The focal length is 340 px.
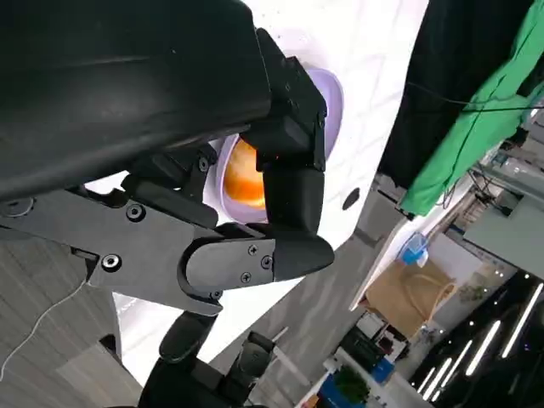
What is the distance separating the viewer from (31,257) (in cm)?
108.9

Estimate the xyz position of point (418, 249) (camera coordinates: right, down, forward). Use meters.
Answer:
(0.529, 0.165, 1.243)

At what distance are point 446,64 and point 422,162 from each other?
0.247m

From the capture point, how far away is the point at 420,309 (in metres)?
1.238

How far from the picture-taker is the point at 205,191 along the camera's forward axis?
14.16 inches

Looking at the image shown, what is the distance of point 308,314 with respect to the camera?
343.1cm

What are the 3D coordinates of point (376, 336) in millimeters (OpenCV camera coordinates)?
(1493, 1957, 4961)

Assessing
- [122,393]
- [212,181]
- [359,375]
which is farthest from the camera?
[359,375]

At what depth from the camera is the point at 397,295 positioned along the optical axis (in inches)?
50.51

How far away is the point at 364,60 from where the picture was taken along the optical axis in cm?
43.8

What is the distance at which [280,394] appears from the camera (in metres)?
4.230

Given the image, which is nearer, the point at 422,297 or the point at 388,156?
the point at 388,156

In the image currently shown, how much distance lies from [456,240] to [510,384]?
2.166 m

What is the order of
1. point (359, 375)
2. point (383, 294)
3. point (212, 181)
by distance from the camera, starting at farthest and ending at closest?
point (359, 375), point (383, 294), point (212, 181)

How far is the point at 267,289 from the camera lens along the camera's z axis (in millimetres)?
670

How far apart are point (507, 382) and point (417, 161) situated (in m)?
4.703

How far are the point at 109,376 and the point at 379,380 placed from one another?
3927 mm

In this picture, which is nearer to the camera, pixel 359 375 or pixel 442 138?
pixel 442 138

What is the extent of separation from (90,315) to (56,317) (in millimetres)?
147

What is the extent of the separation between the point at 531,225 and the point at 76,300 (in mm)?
1734

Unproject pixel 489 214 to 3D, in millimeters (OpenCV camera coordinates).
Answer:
(792, 35, 1237)

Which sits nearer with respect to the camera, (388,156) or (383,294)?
(388,156)

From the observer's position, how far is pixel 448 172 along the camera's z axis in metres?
0.832
